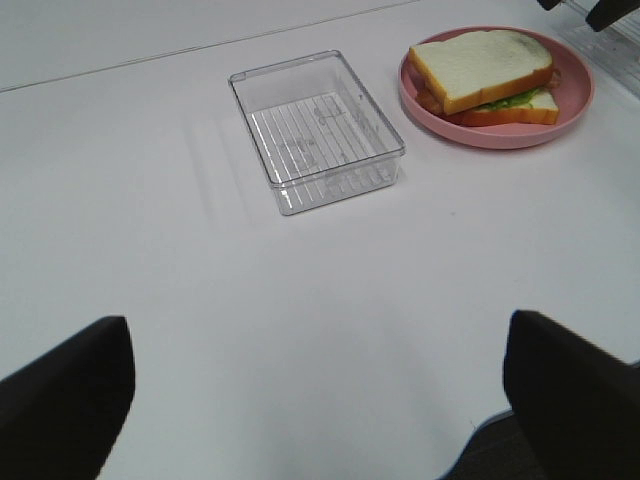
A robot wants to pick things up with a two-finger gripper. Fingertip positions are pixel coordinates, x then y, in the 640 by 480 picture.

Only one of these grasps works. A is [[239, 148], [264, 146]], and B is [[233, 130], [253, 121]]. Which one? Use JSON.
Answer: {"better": "A", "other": "off_balance"}

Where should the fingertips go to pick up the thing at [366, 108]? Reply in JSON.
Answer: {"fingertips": [[335, 112], [371, 89]]}

